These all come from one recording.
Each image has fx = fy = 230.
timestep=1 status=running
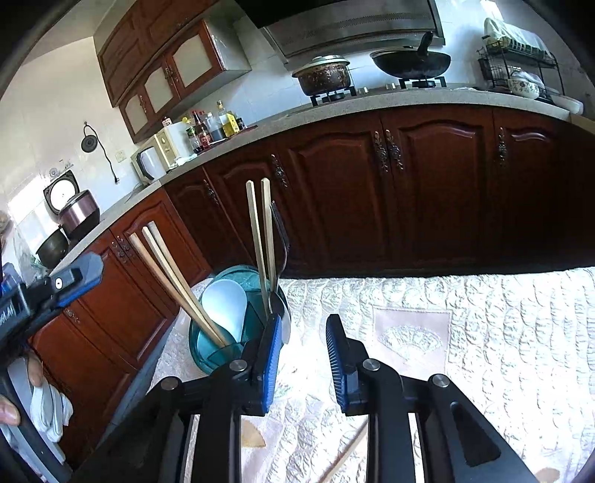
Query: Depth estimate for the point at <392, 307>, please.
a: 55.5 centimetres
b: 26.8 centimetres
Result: b
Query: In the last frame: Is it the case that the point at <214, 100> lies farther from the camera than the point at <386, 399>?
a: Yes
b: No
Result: a
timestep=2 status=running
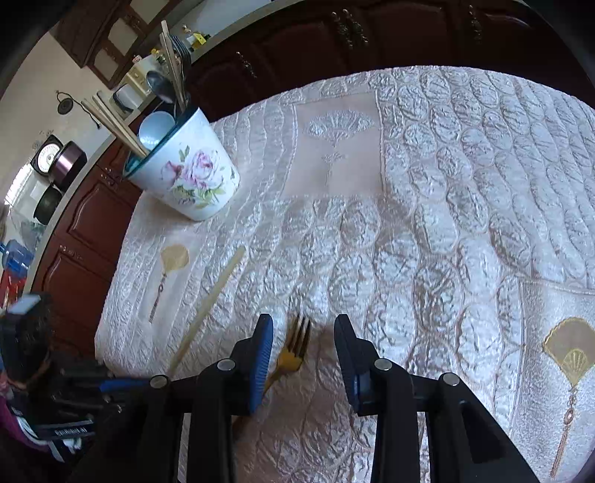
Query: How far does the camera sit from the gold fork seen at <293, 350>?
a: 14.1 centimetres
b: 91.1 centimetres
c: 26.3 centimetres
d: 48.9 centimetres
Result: a
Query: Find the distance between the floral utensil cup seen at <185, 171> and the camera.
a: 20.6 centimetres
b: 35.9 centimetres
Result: a
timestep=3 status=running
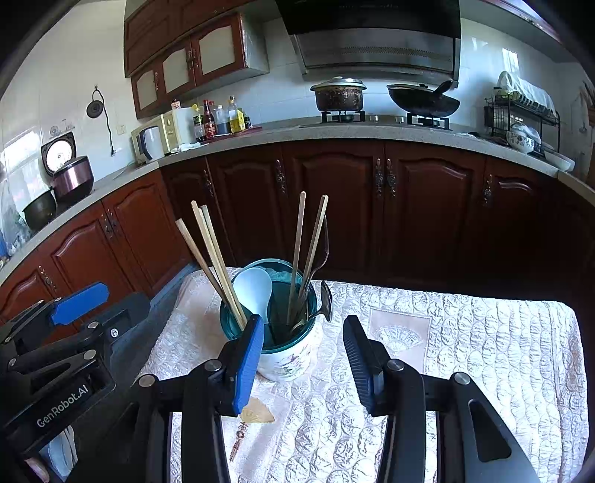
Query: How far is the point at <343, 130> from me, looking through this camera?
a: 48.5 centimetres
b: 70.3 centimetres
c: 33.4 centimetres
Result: b
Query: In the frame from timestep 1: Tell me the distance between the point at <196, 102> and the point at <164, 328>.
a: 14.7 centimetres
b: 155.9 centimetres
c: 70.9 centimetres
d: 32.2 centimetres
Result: b
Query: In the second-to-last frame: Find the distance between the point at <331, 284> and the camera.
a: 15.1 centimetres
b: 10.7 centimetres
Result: a
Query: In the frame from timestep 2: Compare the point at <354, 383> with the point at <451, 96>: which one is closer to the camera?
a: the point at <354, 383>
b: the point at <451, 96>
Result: a
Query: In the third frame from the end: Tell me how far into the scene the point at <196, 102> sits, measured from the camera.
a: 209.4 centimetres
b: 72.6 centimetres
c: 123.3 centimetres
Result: c
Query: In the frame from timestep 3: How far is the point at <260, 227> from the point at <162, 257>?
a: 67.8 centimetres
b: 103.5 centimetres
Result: a
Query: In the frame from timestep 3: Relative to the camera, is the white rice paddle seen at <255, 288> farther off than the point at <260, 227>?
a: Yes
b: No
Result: b
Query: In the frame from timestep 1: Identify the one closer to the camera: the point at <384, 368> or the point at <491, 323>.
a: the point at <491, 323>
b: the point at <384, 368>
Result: b
